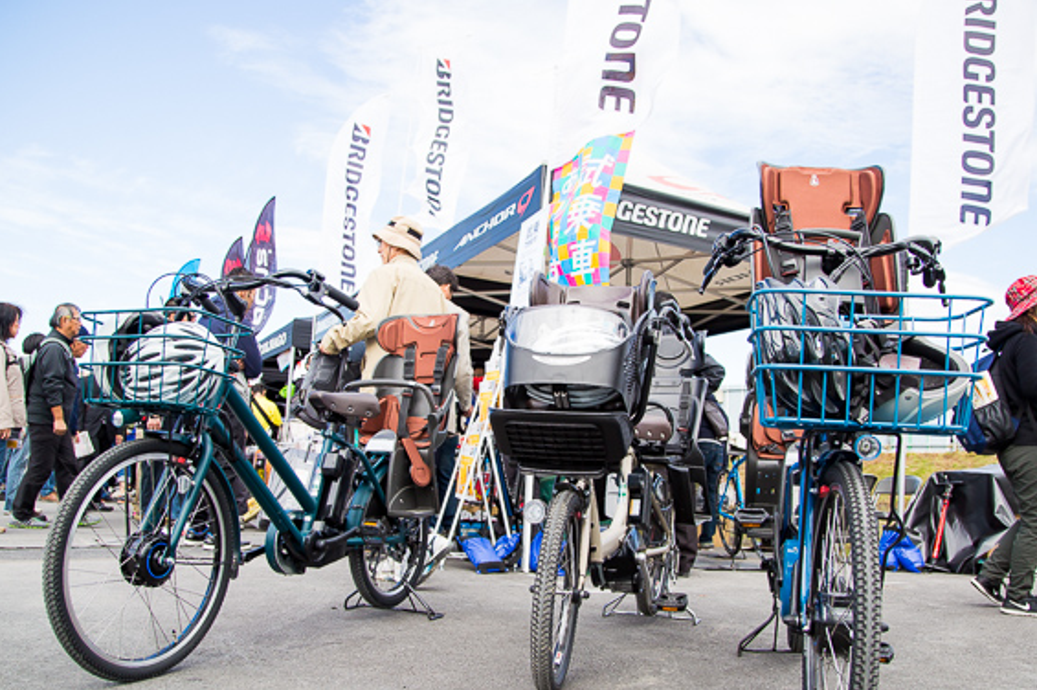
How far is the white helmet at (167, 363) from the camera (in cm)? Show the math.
Edges: (121, 370), (225, 370)
Actual size ≈ 35.9 cm
Apparent size = 225 - 121 = 104 px
Focal length ≈ 820 px
Depth = focal length · actual size / apparent size = 820 · 35.9 / 104 = 283.1 cm
